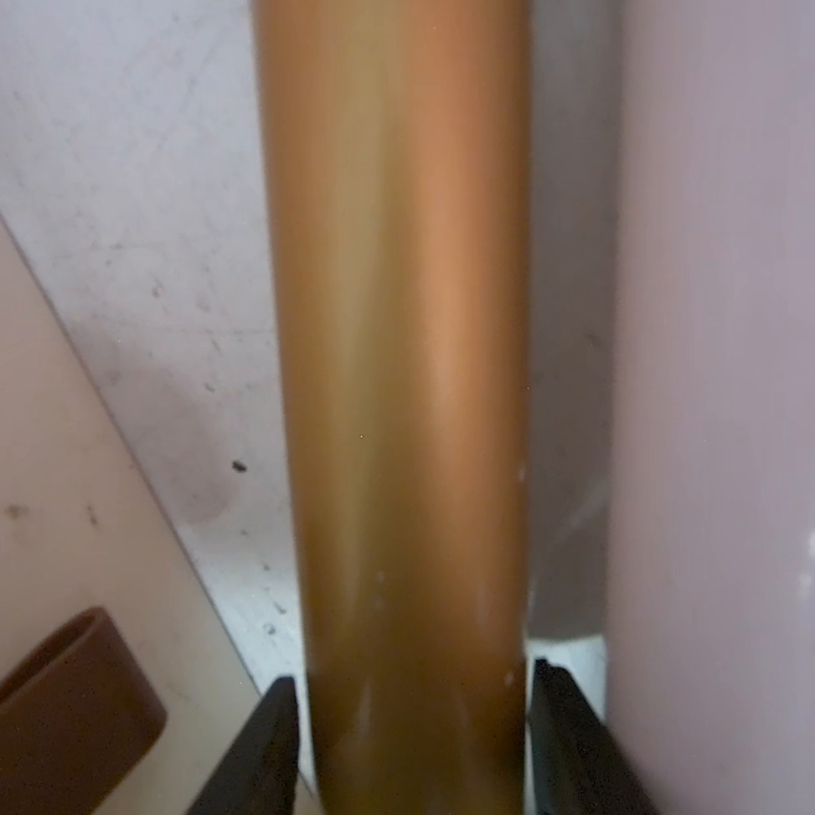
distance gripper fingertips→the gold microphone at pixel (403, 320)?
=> 0.06 meters.
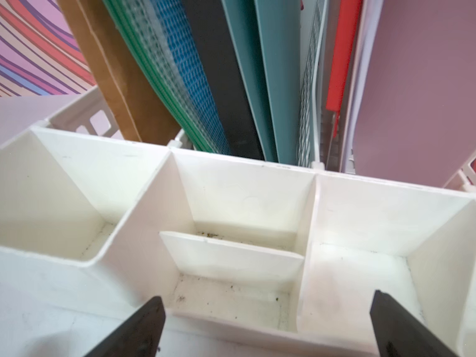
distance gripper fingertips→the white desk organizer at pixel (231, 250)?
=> 0.04 meters.
